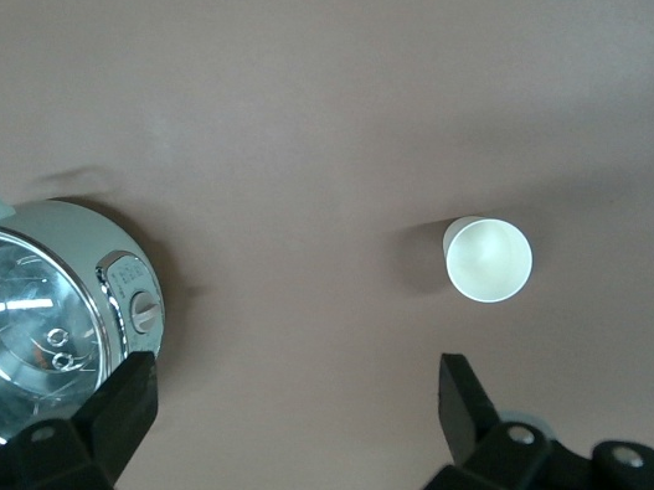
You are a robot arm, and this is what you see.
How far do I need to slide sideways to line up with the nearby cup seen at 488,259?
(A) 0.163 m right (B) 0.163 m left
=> (A)
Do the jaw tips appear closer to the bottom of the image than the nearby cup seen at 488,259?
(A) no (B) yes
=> (B)
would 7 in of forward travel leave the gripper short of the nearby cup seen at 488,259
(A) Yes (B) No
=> (A)
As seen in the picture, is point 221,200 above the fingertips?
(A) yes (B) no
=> (A)
